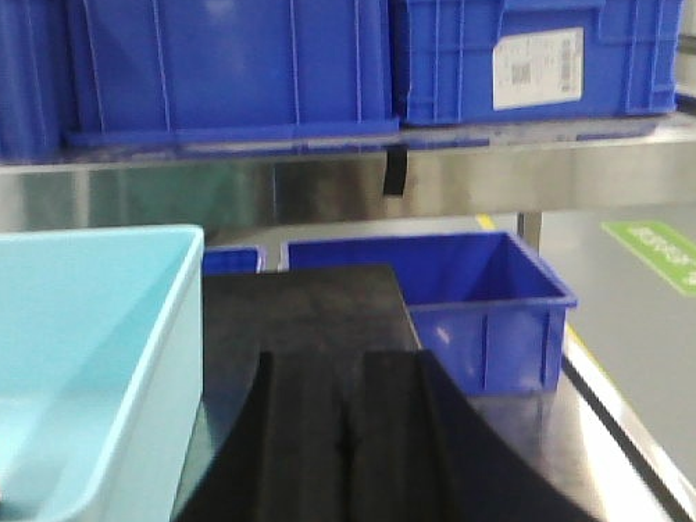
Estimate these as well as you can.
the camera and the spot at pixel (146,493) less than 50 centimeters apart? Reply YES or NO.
YES
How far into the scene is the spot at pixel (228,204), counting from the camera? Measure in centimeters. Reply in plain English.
Its depth is about 57.4 centimeters.
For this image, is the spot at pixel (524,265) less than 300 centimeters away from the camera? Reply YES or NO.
YES
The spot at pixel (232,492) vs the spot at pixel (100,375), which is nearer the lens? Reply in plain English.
Looks like the spot at pixel (232,492).
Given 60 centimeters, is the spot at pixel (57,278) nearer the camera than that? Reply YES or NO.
YES
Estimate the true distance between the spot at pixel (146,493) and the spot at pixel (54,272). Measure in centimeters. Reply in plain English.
Estimated: 17.4 centimeters.
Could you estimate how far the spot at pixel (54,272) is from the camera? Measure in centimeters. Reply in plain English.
That's 39.5 centimeters.
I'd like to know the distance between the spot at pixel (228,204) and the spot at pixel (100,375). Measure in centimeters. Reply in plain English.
~19.9 centimeters
